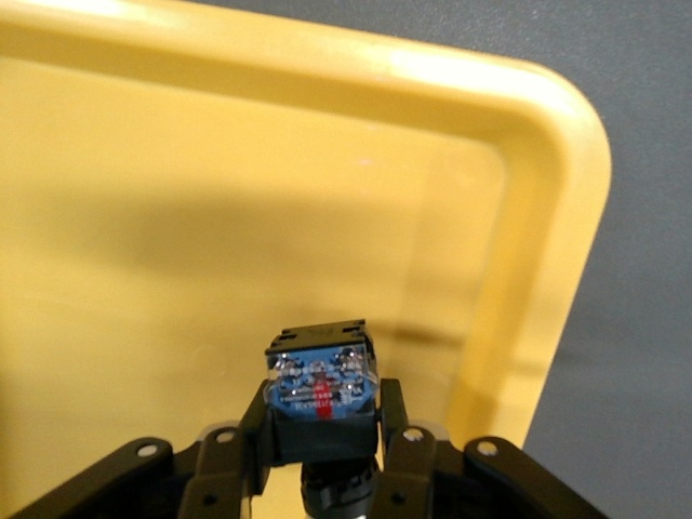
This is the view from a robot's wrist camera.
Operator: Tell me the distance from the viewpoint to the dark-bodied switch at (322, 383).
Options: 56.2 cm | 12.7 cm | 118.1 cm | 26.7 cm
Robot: 12.7 cm
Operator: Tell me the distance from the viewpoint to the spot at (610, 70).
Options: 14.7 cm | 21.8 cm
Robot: 14.7 cm
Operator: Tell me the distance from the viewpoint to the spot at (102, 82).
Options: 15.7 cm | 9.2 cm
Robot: 15.7 cm
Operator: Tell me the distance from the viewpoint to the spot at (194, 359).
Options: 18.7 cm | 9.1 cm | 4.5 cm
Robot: 18.7 cm
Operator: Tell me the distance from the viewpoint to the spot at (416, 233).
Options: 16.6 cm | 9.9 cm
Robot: 16.6 cm
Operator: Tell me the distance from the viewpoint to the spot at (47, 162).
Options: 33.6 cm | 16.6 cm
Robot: 16.6 cm
